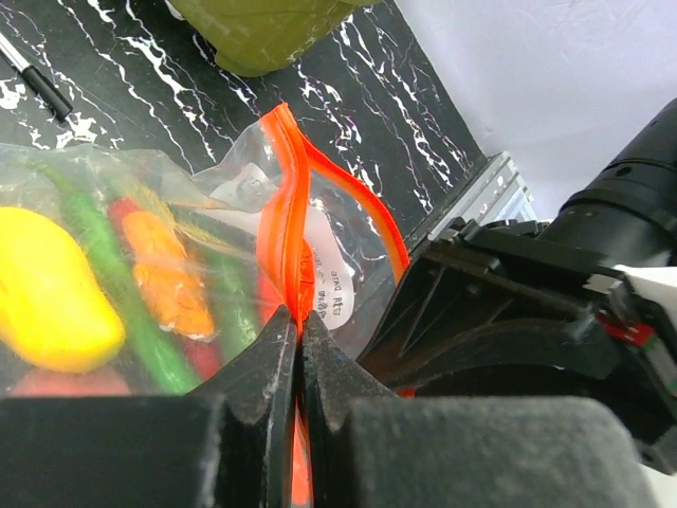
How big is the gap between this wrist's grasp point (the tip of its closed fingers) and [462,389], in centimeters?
9.4

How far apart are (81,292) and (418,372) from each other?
0.184 m

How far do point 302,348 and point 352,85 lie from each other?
1.679ft

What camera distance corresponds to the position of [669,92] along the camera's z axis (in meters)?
0.583

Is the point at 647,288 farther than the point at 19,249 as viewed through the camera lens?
No

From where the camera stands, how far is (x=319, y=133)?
1.683 feet

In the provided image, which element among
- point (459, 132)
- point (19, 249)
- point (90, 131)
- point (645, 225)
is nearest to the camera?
point (645, 225)

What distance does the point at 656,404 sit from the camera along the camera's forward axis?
158mm

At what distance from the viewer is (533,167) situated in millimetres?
732

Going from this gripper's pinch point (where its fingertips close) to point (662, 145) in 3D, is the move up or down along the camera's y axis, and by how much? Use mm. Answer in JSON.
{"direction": "up", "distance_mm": 65}

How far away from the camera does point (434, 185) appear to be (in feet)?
2.051

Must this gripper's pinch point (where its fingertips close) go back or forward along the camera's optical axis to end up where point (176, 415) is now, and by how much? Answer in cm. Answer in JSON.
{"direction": "back", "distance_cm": 11.5}

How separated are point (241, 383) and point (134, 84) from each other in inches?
15.12

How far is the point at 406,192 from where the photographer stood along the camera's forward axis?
58.6 centimetres

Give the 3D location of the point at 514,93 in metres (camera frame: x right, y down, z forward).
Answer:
(0.253, -0.231, 0.679)

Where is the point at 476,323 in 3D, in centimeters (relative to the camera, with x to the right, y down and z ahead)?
(5.4, 2.7, 18.5)

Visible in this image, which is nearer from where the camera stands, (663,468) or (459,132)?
(663,468)

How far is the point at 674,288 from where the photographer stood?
0.137 m

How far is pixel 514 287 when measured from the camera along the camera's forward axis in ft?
0.556

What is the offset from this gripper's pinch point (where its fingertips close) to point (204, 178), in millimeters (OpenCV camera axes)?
(-105, -87, 247)

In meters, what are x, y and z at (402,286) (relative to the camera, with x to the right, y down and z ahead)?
(0.030, 0.016, 0.223)

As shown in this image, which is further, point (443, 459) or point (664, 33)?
point (664, 33)

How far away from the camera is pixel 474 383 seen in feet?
0.654

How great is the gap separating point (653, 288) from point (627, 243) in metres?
0.039

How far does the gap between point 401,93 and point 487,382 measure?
1.648 ft

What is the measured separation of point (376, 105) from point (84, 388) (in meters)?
0.469

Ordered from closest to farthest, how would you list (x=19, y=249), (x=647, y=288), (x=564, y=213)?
(x=647, y=288) < (x=564, y=213) < (x=19, y=249)
